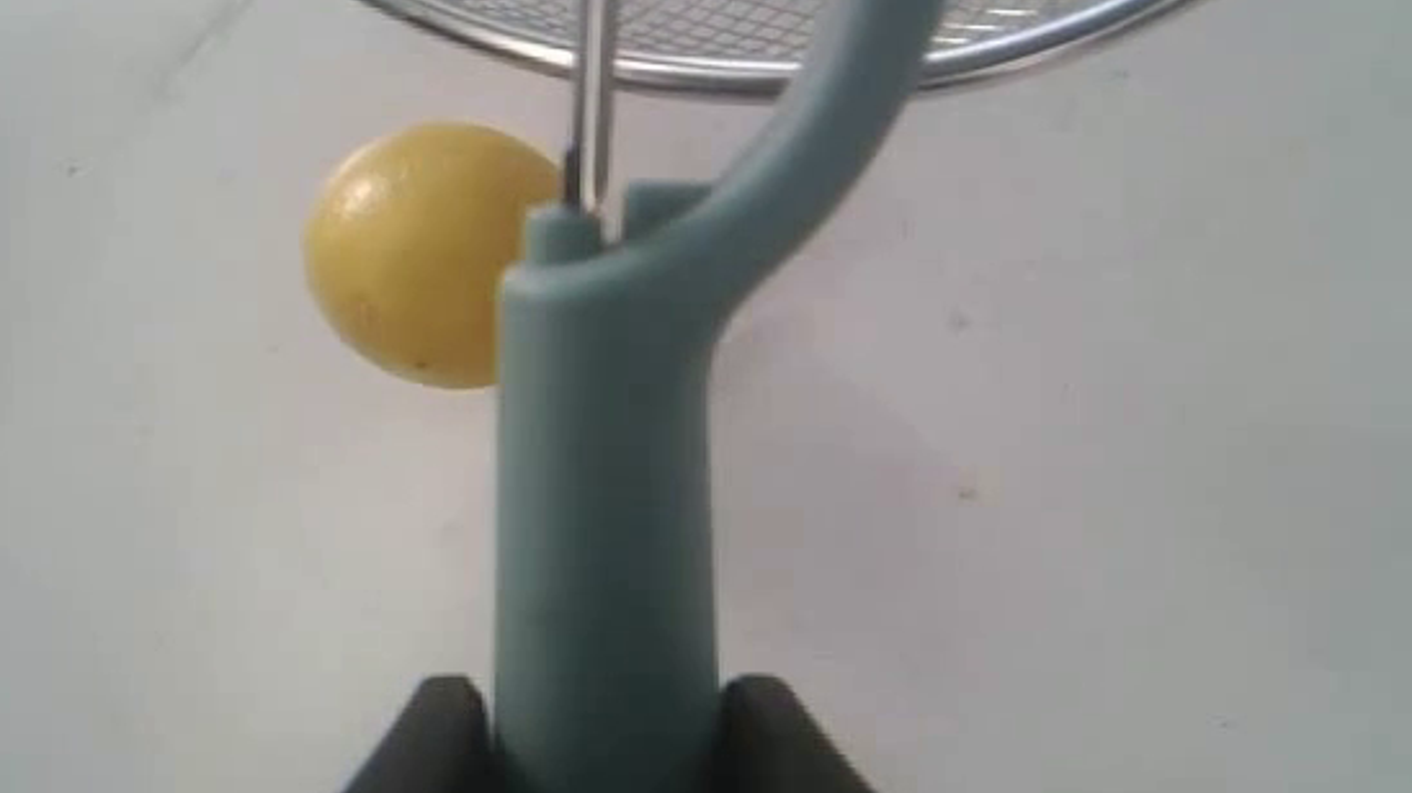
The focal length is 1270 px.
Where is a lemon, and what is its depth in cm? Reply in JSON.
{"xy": [418, 222], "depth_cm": 25.3}
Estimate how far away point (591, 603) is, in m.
0.104
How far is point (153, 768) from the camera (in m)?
0.348
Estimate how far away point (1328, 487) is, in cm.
22.6
